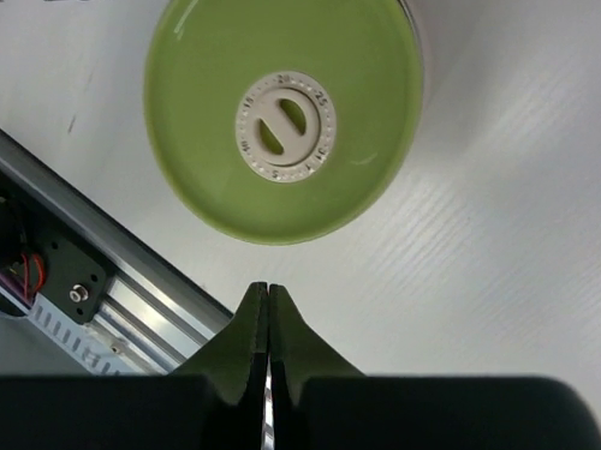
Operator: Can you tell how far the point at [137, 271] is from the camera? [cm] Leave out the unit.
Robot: 33.5
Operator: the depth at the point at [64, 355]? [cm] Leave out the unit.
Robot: 40.3
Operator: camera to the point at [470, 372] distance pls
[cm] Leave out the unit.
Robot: 27.8
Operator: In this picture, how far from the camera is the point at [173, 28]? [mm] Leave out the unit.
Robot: 189
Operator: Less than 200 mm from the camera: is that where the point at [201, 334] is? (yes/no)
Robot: no
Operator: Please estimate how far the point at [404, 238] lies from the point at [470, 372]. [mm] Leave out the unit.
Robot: 91
